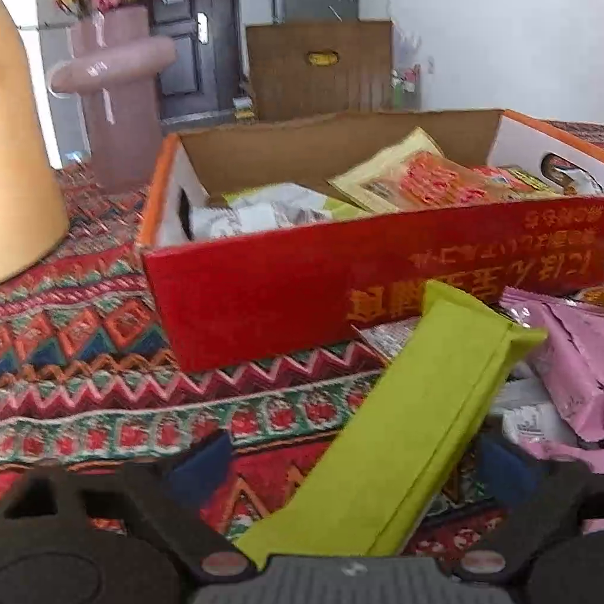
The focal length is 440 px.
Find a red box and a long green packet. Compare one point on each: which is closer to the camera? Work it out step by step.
Red box: at (361, 281), depth ~ 19.8 cm
Long green packet: at (402, 429), depth ~ 13.9 cm
Compare the depths: 13.9 < 19.8
Closer: long green packet
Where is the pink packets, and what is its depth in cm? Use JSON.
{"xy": [591, 370], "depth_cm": 16.5}
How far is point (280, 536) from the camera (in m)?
0.122
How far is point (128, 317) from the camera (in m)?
0.241
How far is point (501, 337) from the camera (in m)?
0.154
